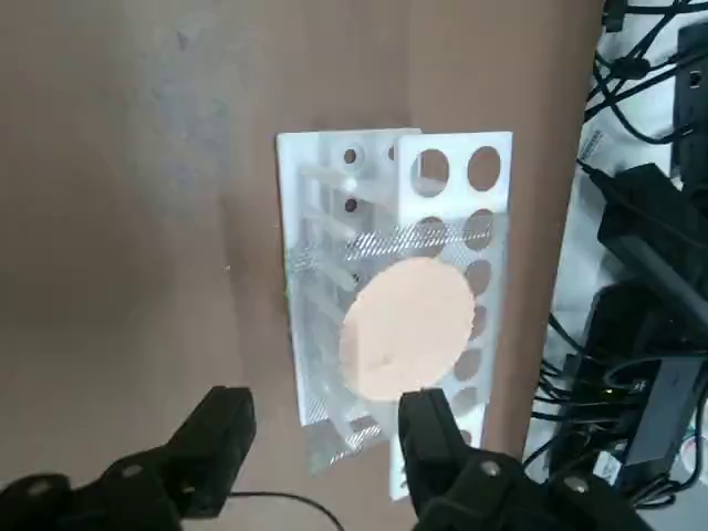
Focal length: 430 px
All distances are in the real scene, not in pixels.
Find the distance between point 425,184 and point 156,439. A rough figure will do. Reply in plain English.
The straight-line distance between point 425,184 and point 156,439 is 25 cm.
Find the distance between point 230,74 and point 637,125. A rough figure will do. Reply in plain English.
The straight-line distance between point 230,74 and point 637,125 is 38 cm.
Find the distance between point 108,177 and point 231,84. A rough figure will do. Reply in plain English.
The straight-line distance between point 108,177 and point 231,84 is 9 cm.
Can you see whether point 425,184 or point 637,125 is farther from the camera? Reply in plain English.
Of point 425,184 and point 637,125, the more remote from the camera is point 637,125.
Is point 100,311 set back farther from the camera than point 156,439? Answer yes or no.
no
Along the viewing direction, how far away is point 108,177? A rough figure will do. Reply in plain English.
The z-distance from the camera to point 108,177 is 23 cm.
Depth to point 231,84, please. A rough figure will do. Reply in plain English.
From the look of it, point 231,84 is 24 cm from the camera.
